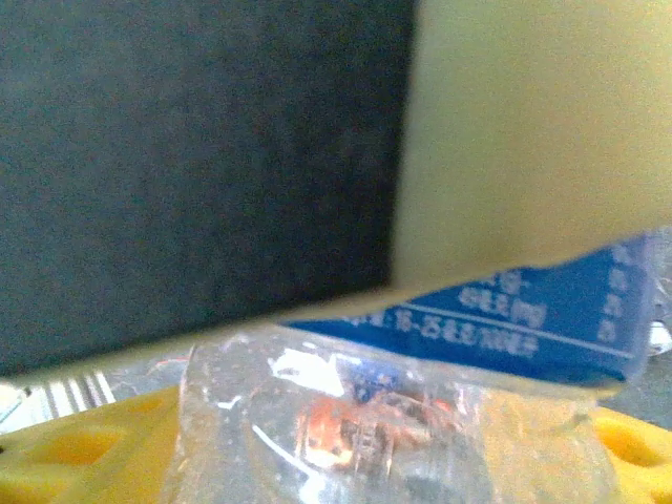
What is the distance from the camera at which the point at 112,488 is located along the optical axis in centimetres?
5.6

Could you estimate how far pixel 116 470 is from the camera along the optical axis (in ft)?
0.190

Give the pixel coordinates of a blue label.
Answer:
(504, 315)

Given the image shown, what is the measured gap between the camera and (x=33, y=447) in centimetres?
6.3

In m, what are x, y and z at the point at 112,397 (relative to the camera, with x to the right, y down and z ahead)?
(-0.317, 0.207, 0.566)

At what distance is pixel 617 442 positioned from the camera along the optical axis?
0.069 m

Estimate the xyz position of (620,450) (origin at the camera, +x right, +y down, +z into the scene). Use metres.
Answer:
(0.047, 0.034, 0.069)

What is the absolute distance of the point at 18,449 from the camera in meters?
0.062

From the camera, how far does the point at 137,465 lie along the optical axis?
6.3 cm

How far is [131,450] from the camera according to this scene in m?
0.063

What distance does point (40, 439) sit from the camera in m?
0.065
